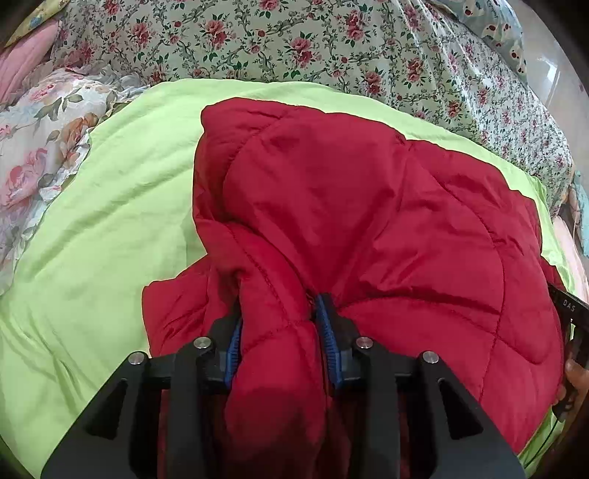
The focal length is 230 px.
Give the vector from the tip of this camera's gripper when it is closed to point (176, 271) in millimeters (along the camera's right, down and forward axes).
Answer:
(-88, -11, 40)

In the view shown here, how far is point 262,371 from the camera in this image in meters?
0.07

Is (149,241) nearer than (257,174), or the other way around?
(257,174)

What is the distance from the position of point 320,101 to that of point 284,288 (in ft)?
1.07

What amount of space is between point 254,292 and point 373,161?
3.52 inches

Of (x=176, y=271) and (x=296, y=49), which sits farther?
(x=296, y=49)

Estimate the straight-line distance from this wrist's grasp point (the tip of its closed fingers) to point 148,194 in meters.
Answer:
0.18

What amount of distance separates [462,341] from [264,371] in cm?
9.1

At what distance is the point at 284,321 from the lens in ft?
0.28

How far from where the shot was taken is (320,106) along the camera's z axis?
303 millimetres

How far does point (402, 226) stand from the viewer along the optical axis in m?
0.11

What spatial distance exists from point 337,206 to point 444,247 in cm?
6.7

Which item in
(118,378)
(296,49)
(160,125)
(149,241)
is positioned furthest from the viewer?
(296,49)

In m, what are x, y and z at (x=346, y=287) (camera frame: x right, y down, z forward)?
(0.032, 0.023, 0.111)

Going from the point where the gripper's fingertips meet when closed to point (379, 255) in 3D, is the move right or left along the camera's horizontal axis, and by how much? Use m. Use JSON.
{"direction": "right", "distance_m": 0.048}

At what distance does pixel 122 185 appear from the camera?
0.20m

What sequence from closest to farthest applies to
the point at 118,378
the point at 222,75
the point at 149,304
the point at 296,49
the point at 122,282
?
the point at 118,378 < the point at 149,304 < the point at 122,282 < the point at 296,49 < the point at 222,75

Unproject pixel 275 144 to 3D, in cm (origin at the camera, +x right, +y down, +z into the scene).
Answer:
(-0.4, -5.2, 11.3)

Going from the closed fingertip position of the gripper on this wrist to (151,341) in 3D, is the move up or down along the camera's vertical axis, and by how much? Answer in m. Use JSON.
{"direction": "down", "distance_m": 0.027}

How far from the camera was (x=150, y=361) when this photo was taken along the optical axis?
0.205 feet

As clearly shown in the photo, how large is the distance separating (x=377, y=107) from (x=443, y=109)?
191 millimetres

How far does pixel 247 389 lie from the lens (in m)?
0.06

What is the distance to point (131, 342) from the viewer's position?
5.17 inches

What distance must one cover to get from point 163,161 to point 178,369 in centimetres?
24.1

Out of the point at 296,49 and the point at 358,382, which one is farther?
the point at 296,49

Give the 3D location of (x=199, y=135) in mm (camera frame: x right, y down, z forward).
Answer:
(-106, -133, 248)

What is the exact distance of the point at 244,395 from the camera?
0.06 meters
